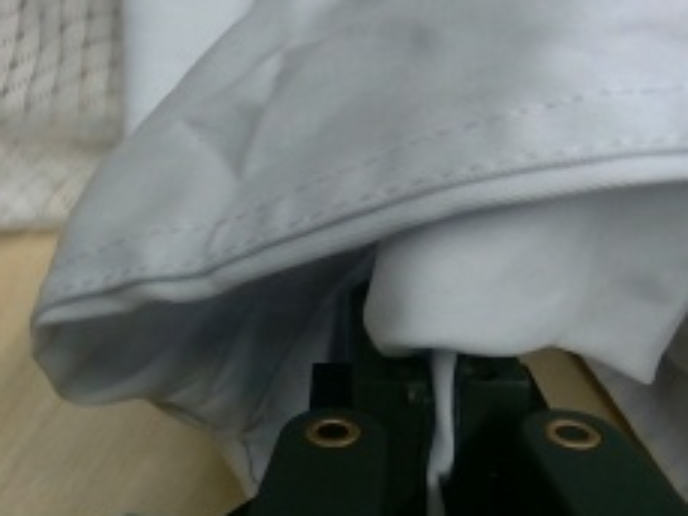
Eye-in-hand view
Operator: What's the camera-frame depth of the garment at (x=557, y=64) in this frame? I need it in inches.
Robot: 2.6 inches.
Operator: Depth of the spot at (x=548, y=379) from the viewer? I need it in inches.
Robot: 5.6 inches.
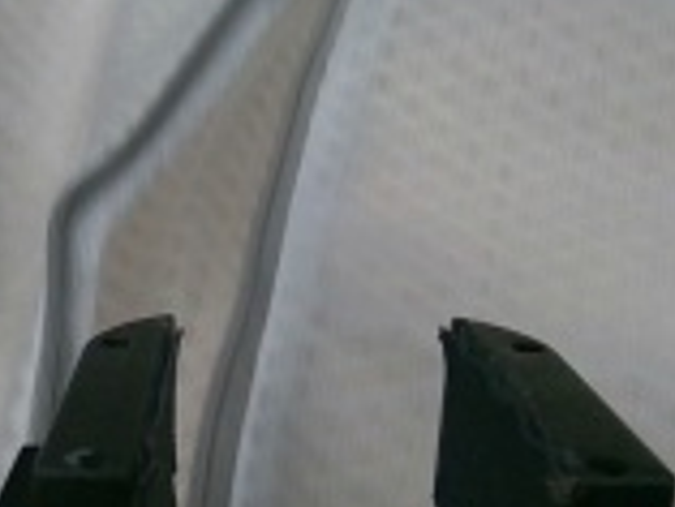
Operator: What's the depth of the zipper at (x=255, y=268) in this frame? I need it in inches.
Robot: 7.0 inches.
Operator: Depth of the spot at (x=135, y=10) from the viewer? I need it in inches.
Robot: 8.5 inches.
